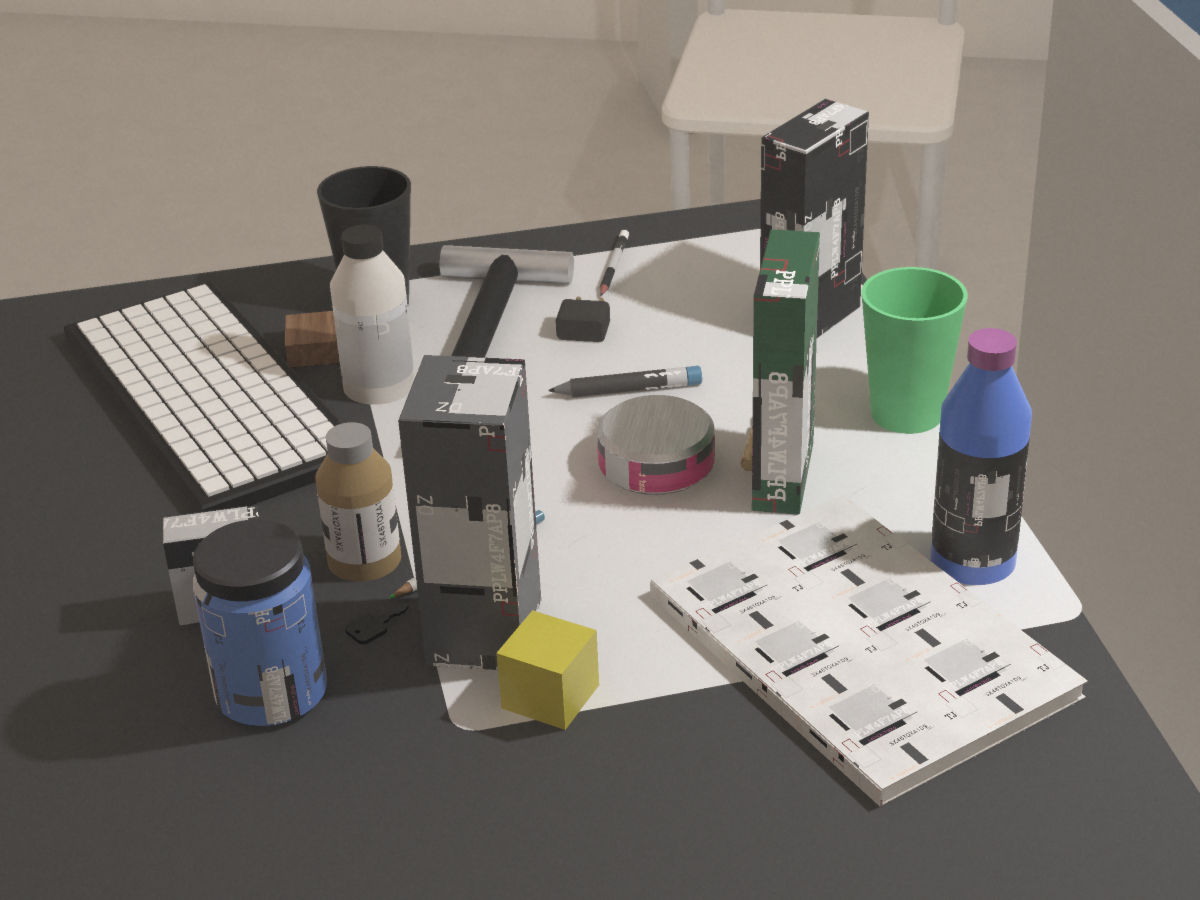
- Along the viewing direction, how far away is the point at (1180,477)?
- Roughly 1.64m.
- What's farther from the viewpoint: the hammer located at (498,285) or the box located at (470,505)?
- I'd go with the hammer.
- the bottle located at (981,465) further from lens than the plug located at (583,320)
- No
